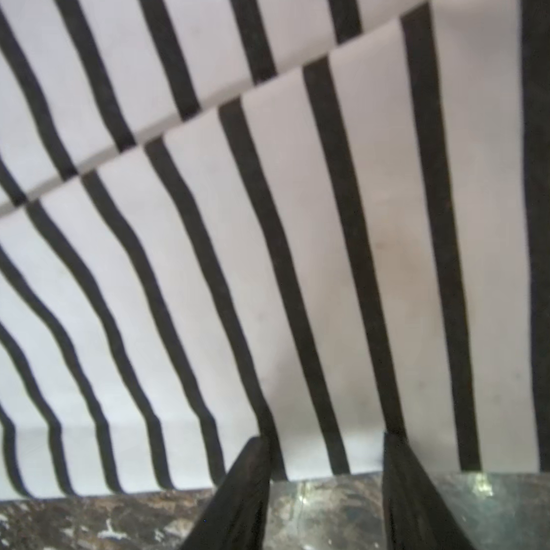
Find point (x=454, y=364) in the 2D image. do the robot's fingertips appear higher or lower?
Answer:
lower
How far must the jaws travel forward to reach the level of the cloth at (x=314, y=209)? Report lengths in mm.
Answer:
12
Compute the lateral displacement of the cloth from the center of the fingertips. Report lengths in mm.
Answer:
3 left
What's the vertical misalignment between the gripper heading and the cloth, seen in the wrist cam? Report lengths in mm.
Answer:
64 up
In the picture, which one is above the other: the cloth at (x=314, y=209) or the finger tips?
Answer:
the cloth at (x=314, y=209)
